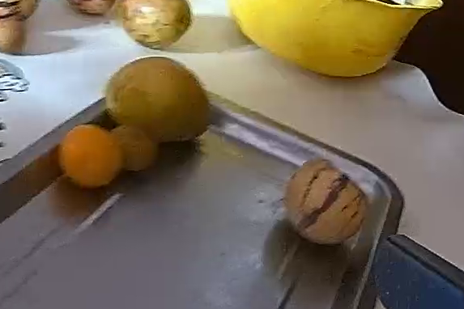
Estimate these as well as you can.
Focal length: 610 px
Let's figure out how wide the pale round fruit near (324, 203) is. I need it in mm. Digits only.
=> 49
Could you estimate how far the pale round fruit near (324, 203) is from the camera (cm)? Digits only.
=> 31.8
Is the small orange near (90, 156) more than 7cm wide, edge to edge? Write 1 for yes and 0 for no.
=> 0
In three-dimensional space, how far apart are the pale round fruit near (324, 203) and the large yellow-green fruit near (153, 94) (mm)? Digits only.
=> 119
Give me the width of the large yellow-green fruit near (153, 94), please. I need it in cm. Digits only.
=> 6.3
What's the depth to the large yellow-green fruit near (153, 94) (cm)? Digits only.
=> 36.1
